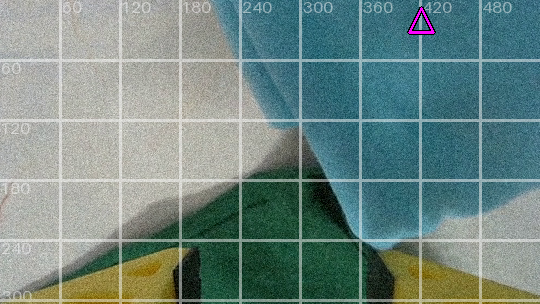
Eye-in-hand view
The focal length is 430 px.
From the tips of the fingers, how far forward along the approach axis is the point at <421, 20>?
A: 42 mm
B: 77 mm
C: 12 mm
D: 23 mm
D: 23 mm
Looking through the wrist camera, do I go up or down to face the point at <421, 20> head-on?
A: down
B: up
B: up
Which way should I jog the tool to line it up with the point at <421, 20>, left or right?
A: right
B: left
A: right
